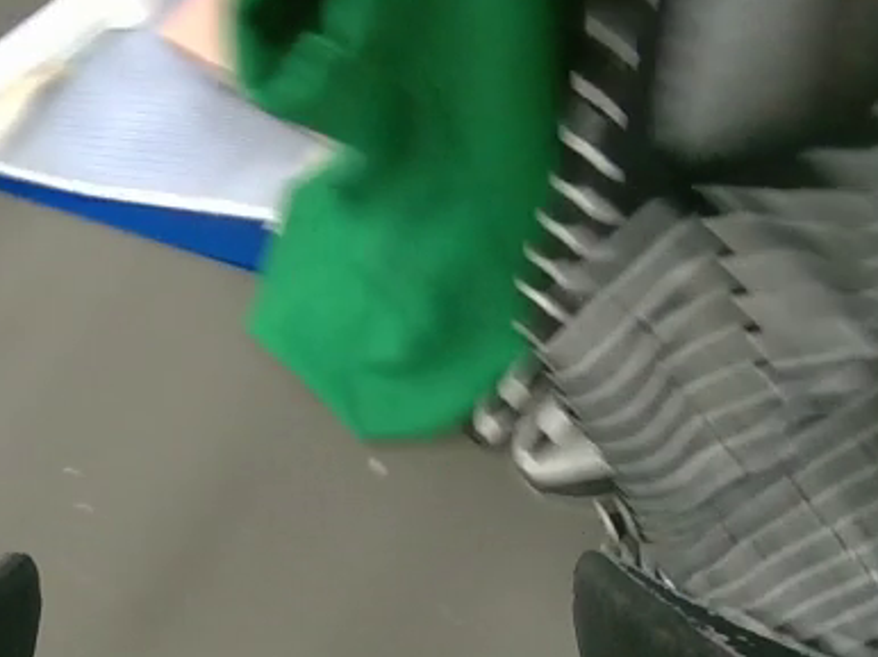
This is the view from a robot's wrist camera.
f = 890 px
Question: How far should the hand move laterally to line up with the green fabric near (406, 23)? (Unit: inches) A rough figure will do. Return JSON. Positive means right.
Answer: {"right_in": 1}

Question: Would a 3 inches advance of the TCP along its approach vector fall short of the green fabric? Return JSON.
Answer: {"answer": true}

